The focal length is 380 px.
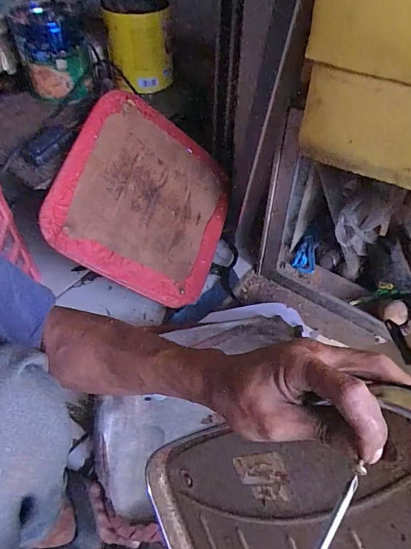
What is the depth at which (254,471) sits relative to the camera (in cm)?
34.9

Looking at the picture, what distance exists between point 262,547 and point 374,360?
23.0 centimetres

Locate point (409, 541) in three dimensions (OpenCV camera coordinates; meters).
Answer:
(0.135, 0.177, 0.251)

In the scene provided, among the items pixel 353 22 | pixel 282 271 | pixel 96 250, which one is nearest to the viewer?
pixel 353 22

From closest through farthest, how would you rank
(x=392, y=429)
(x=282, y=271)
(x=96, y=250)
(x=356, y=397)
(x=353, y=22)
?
(x=356, y=397)
(x=392, y=429)
(x=353, y=22)
(x=96, y=250)
(x=282, y=271)

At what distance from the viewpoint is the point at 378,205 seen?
75.3 centimetres

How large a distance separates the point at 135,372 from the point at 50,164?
1.638 ft

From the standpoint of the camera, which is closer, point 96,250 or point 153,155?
point 96,250

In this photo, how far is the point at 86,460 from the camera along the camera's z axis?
60.7 centimetres

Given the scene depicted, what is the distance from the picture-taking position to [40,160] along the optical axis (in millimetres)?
690

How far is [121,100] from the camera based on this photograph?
742 millimetres

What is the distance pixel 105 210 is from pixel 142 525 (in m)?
0.510

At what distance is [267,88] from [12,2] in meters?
0.551

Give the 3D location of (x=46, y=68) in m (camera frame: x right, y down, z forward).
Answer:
(-0.319, -0.414, 0.773)

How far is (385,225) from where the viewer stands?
762 millimetres

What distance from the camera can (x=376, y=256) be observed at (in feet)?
2.583

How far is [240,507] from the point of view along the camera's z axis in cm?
37.0

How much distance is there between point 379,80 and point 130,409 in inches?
22.72

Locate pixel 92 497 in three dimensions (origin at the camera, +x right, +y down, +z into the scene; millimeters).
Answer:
(-165, 327, 547)

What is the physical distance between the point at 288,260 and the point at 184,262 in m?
0.259

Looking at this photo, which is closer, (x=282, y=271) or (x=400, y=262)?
(x=400, y=262)

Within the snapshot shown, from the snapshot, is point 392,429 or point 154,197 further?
point 154,197

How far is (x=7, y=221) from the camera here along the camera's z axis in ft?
2.156
